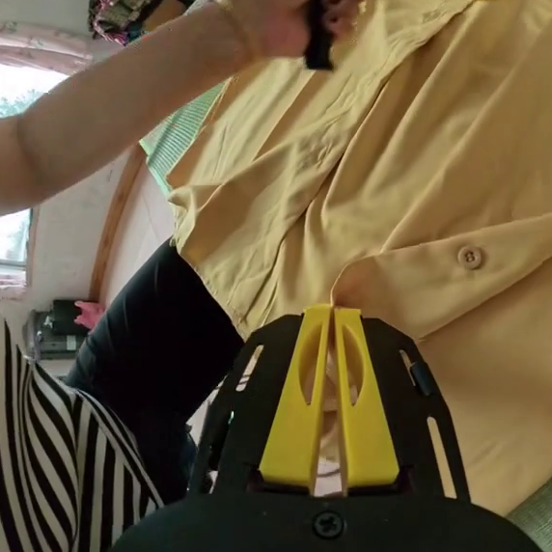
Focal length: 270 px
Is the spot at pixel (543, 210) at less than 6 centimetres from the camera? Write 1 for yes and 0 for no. 0
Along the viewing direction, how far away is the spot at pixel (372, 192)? ~21.1 centimetres
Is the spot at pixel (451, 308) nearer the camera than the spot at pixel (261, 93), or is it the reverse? the spot at pixel (451, 308)
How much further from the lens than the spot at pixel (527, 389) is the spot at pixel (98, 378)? ~24.3 centimetres
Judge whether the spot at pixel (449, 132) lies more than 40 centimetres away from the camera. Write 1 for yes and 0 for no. 0
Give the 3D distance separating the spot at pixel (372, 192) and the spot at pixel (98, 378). ~43.3 centimetres
